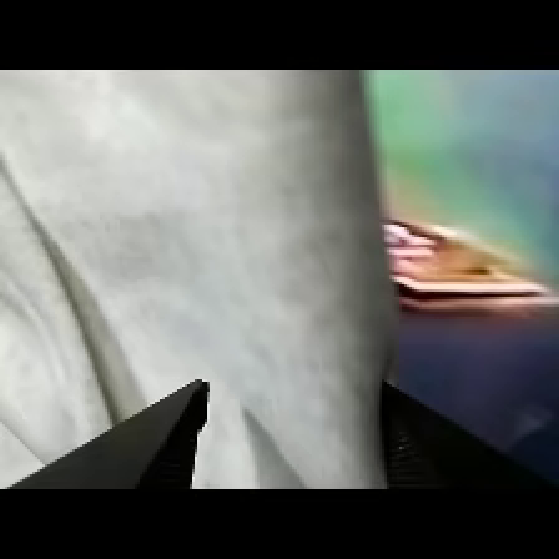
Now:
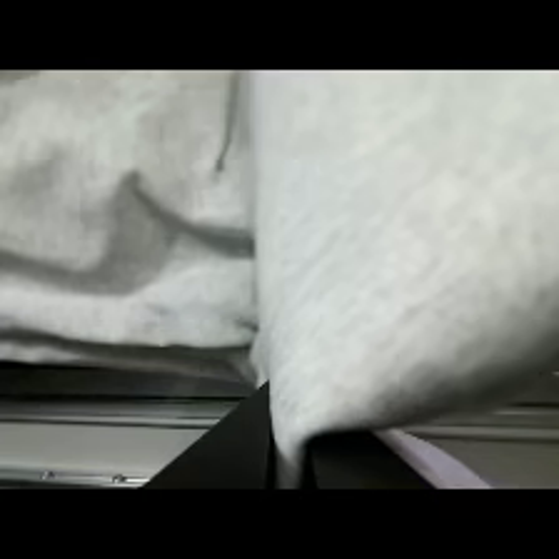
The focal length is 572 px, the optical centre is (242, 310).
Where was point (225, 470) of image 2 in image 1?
on the gripper
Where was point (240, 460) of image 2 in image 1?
on the gripper
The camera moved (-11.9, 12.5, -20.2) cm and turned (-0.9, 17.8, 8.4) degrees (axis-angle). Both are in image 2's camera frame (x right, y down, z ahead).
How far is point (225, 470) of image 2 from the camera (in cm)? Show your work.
Same point in image 1: it moves with the camera, so can't triangulate
Depth ~ 10.9 cm
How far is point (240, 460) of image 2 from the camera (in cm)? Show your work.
Same point in image 1: it moves with the camera, so can't triangulate
Depth ~ 11.4 cm
